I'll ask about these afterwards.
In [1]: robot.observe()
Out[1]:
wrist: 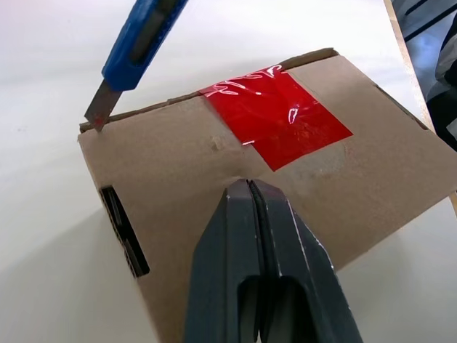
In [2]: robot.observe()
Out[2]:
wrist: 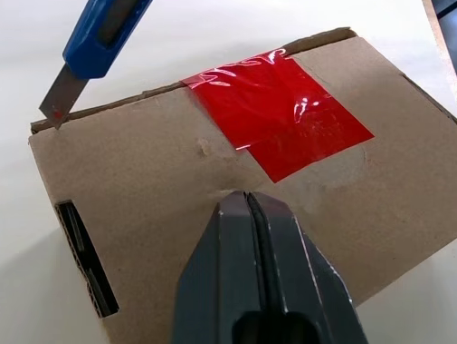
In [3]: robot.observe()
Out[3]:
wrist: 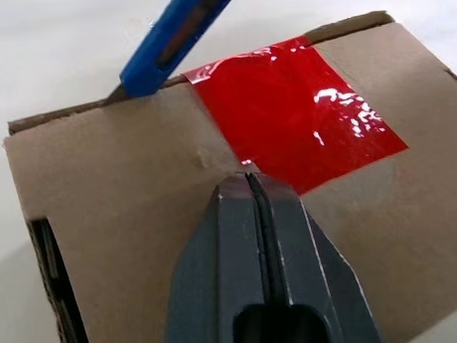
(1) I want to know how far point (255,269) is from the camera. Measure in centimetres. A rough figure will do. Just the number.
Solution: 6
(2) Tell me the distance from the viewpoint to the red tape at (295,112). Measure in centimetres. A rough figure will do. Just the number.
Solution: 12
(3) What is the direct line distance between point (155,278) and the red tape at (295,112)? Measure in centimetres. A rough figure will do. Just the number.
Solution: 6
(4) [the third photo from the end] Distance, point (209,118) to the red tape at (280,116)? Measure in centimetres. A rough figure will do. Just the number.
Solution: 3
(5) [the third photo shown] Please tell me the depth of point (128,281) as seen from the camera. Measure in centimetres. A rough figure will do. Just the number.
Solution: 9
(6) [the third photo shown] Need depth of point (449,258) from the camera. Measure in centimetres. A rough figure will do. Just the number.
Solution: 10
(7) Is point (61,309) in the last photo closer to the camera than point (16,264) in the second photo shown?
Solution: Yes.
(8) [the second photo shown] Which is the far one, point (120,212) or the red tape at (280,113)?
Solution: red tape at (280,113)
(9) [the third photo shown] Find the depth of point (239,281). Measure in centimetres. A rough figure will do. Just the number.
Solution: 6
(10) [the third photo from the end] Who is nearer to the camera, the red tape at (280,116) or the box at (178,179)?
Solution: box
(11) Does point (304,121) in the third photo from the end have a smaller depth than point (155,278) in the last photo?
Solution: No.
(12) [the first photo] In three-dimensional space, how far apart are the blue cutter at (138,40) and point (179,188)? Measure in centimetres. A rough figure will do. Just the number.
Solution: 5
